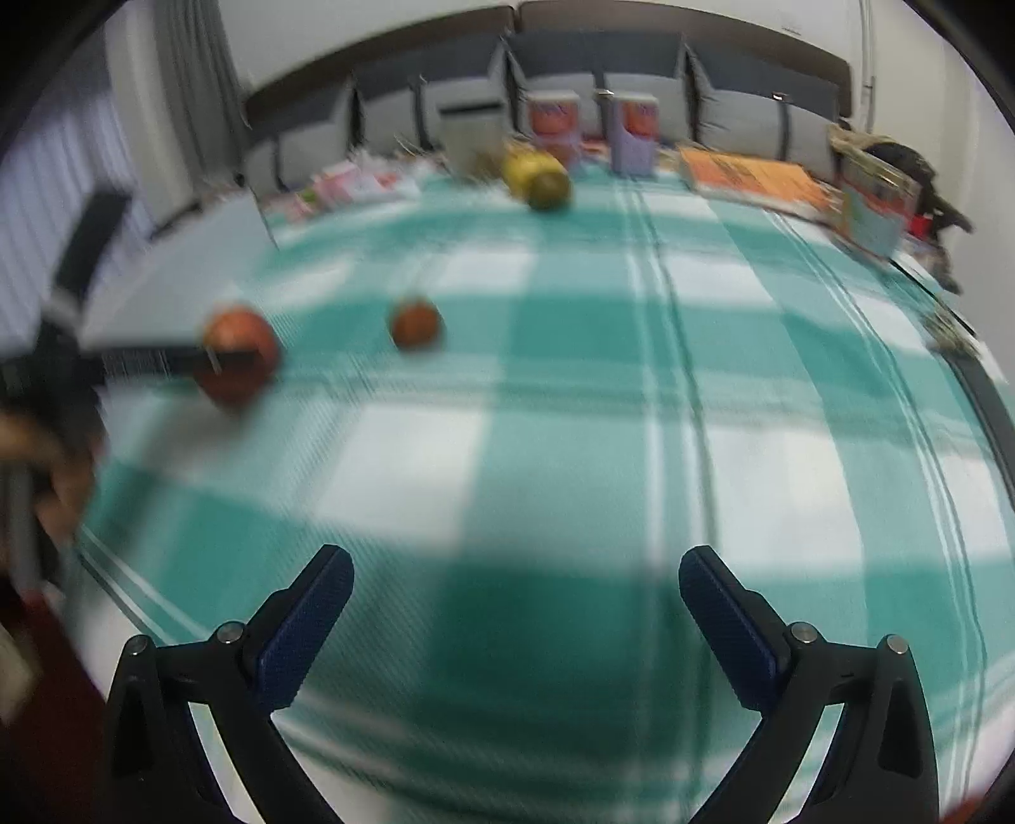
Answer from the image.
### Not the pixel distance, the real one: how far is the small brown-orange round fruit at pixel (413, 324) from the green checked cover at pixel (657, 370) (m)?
0.132 m.

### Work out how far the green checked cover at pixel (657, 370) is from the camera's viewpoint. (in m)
0.189 m.

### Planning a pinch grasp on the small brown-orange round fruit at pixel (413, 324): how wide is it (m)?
0.029 m.

